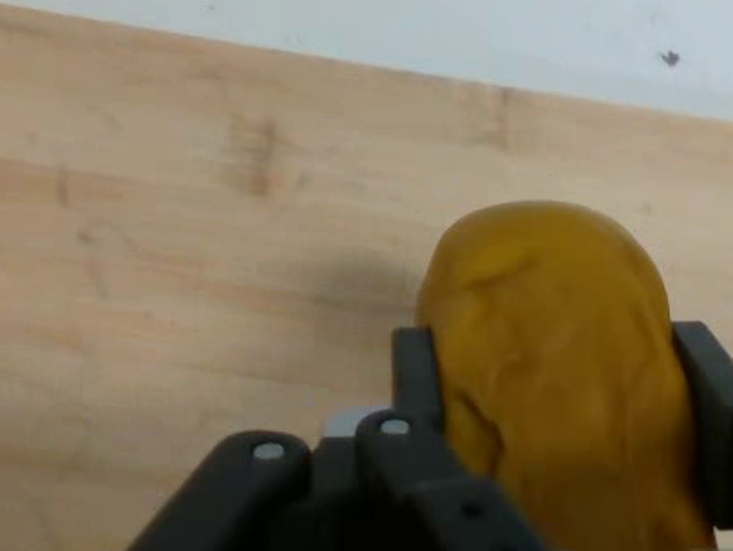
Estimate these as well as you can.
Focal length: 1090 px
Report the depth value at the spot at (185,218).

27.6 cm.

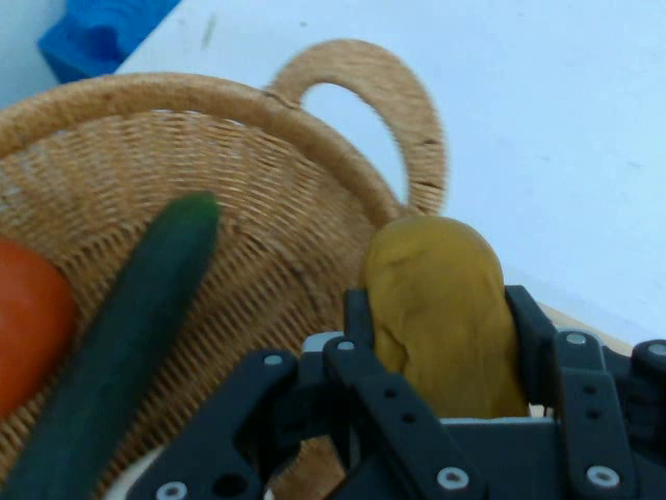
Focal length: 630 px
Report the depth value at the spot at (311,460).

30.6 cm.

